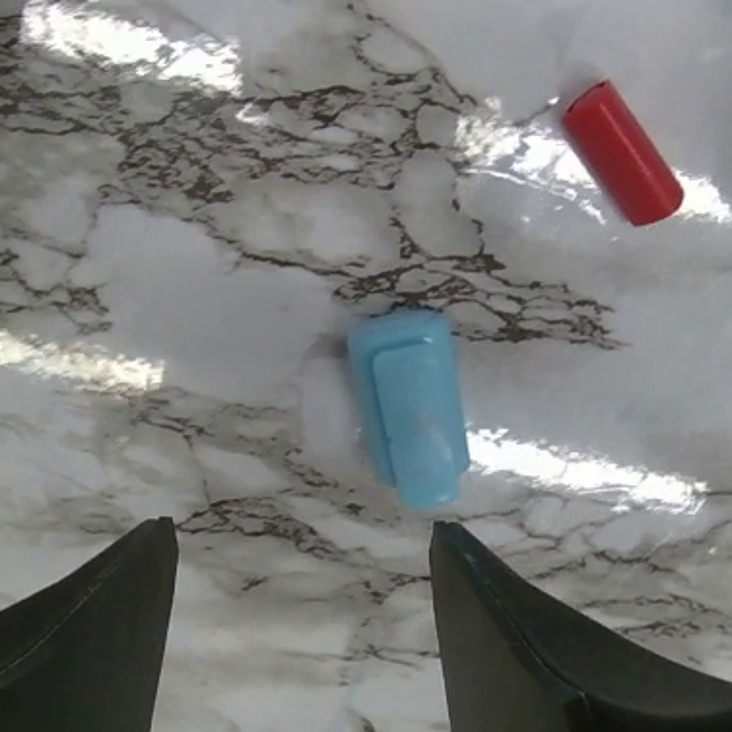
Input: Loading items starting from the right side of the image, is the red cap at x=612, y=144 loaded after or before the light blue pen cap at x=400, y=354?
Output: before
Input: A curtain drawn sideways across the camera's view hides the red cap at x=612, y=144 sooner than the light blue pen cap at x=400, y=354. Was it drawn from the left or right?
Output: right
